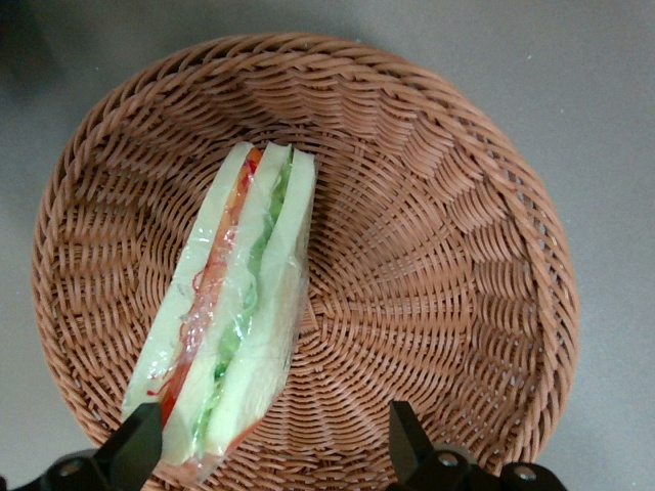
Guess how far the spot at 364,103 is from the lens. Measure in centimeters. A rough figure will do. 19 cm.
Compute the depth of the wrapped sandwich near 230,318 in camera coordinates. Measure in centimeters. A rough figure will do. 17 cm.
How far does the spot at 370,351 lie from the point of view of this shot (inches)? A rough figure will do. 10 in.
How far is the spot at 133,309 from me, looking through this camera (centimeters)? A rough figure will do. 26 cm.
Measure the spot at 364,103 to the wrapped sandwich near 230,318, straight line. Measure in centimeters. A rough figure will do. 12 cm.
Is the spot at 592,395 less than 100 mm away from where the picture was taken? No.
